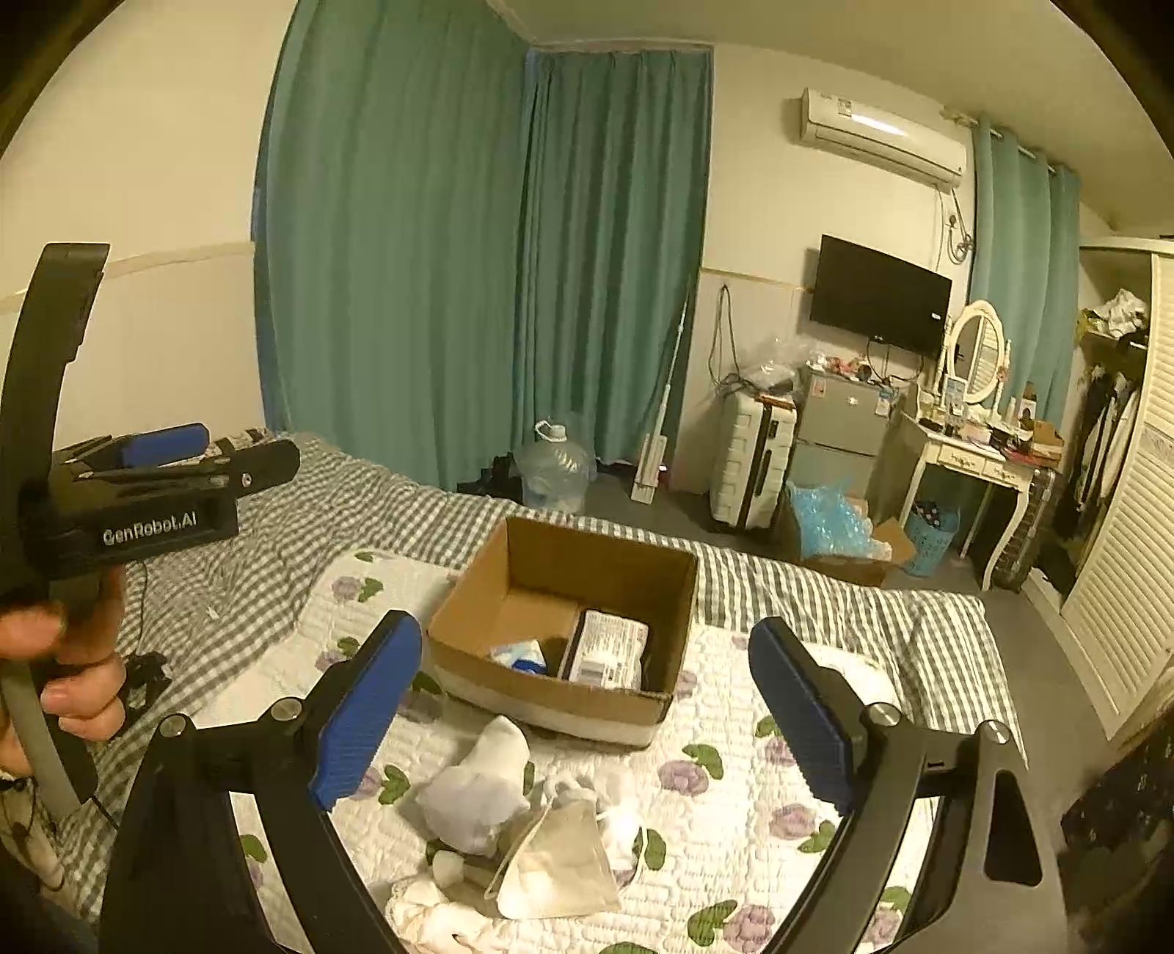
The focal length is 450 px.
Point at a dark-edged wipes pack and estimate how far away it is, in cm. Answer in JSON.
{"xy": [606, 648], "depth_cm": 41.7}
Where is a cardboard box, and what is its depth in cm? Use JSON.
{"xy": [514, 573], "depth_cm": 54.7}
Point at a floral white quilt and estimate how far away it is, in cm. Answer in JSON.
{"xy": [734, 808], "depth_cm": 32.5}
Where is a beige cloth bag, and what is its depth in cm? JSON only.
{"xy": [558, 870], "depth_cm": 26.0}
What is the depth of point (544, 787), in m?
0.338
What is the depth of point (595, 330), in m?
2.255
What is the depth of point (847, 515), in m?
1.461
